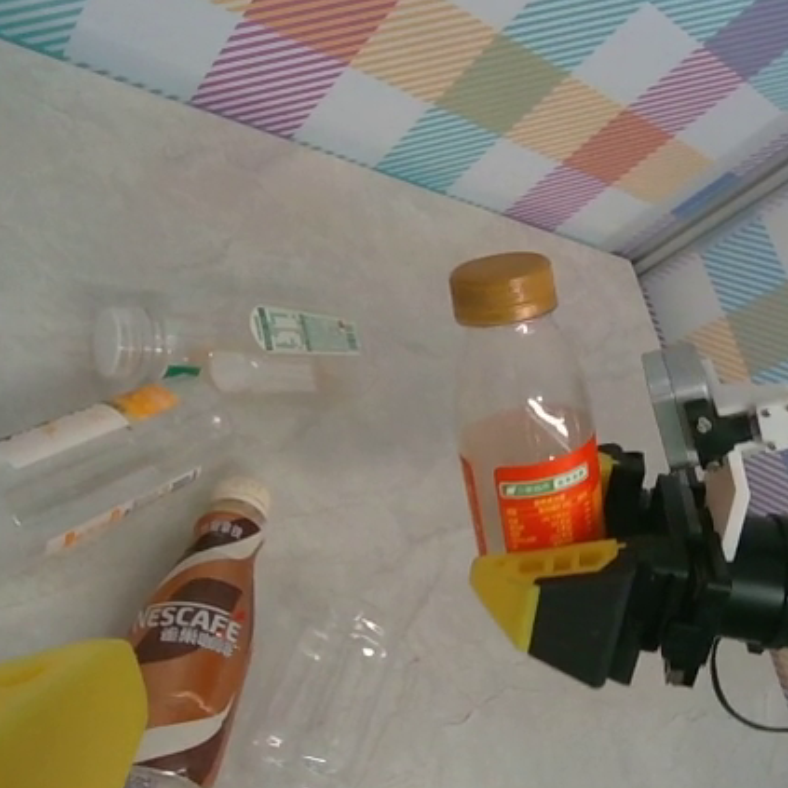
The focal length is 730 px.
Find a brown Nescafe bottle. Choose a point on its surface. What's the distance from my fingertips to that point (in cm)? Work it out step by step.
Where the fingertips would meet: at (507, 678), depth ~ 9.3 cm
Brown Nescafe bottle: at (190, 632), depth ~ 33.6 cm
Ahead = object depth - fingertip depth = 33.6 - 9.3 = 24.3 cm
Right of the fingertips ~ -14.4 cm
Down from the fingertips ~ 7.2 cm
Distance = sqrt(ahead**2 + right**2 + down**2) = sqrt(24.3**2 + (-14.4)**2 + 7.2**2) = 29.1 cm
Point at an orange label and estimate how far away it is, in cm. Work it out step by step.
Position in the image: (552, 502)
Edges: (500, 505), (601, 488)
Span in pixels = sqrt((601 - 500)**2 + (505 - 488)**2) = 102 px
Physical span ~ 4.4 cm
Depth = focal length * physical span / span in pixels = 730 * 4.4 / 102 = 31.5 cm
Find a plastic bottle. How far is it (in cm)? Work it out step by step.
Position in the image: (526, 431)
Edges: (500, 256), (542, 547)
Span in pixels = sqrt((542 - 500)**2 + (547 - 256)**2) = 294 px
Physical span ~ 11.7 cm
Depth = focal length * physical span / span in pixels = 730 * 11.7 / 294 = 29.1 cm
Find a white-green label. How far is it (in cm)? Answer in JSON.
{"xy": [285, 332], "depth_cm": 44.3}
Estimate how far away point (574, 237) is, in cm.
90.5
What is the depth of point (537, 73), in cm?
63.0
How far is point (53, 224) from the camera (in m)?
0.43
